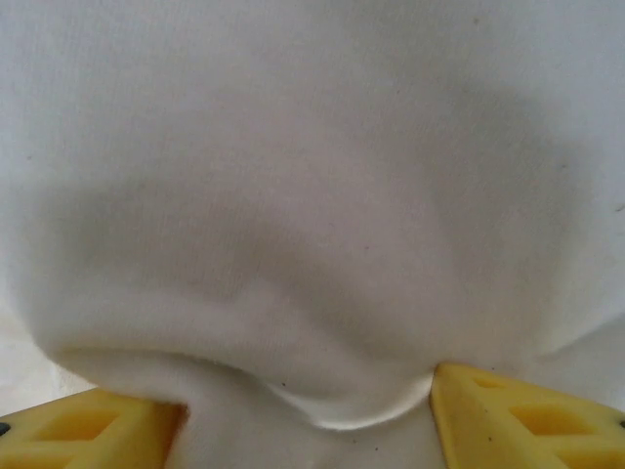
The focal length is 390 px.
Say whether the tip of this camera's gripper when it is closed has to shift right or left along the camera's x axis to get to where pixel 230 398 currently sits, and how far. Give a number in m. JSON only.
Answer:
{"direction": "left", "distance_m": 0.018}

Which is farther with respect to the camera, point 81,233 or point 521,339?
point 521,339

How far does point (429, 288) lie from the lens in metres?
0.089

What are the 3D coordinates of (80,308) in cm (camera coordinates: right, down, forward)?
(-4.6, 1.4, 7.5)

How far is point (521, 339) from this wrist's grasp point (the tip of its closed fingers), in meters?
0.054

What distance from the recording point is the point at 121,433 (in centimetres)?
6.2

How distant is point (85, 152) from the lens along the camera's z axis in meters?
0.071

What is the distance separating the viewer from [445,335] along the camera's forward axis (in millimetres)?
92

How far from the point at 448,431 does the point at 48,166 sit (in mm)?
99

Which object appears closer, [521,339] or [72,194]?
[72,194]

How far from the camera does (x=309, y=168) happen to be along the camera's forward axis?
0.078 m

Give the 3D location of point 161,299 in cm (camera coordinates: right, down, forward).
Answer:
(-3.0, 1.2, 7.7)

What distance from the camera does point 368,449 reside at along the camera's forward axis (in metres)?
0.090

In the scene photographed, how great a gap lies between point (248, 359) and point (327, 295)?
21 mm

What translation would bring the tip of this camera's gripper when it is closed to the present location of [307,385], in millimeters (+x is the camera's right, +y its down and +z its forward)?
(-2, -3, -8)

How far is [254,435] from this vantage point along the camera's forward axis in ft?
0.278

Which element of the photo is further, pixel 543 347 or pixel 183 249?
pixel 543 347

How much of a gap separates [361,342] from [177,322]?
4.0 cm

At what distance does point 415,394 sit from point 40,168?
3.71 inches

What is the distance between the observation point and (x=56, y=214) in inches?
2.90

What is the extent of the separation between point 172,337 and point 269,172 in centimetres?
3.8

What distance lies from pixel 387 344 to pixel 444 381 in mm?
15

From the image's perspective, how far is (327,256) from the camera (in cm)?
8.1

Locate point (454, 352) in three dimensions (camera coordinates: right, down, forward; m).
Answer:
(0.035, 0.028, 0.093)
